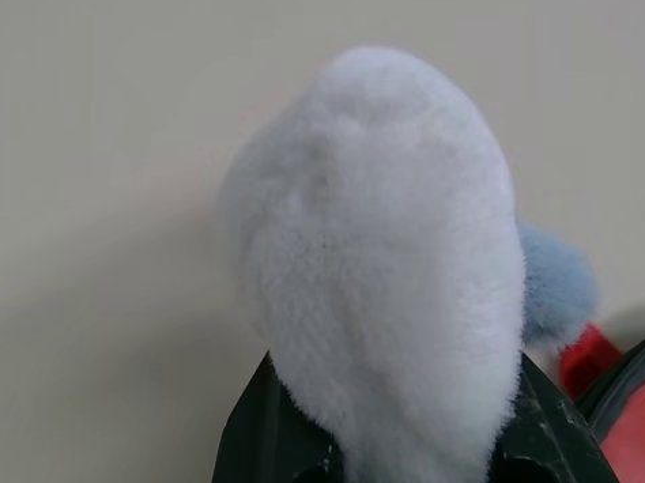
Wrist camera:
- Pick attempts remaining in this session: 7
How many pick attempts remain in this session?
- 7 pick attempts
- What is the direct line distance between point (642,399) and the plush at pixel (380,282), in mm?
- Roughly 149 millimeters.
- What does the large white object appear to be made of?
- It appears to be made of soft, fuzzy plush fabric.
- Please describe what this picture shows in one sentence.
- A fuzzy white object with a light blue part beside it appears in front of a dark gripper, against a plain pale surface, with something red and black at the lower right.
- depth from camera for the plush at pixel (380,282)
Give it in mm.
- Looks like 61 millimeters.
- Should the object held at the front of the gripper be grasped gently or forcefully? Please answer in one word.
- Gently
